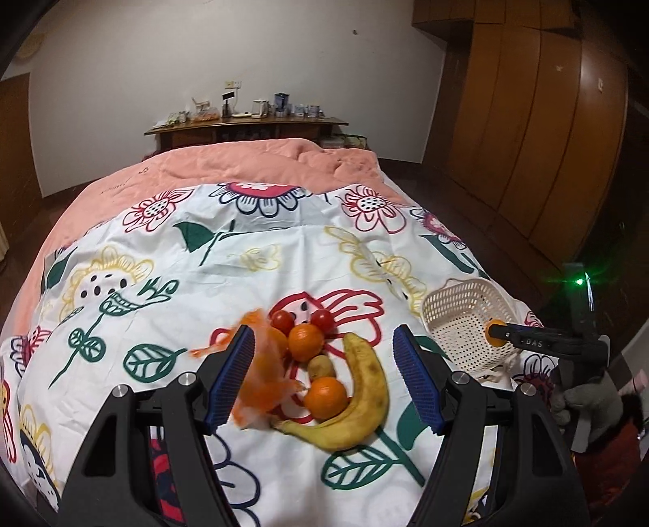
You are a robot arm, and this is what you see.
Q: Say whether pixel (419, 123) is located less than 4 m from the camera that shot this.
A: yes
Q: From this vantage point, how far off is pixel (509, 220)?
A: about 1.50 m
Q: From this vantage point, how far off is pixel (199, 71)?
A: about 1.75 m
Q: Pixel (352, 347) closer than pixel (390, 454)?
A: no
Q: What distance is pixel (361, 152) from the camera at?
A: about 1.34 m
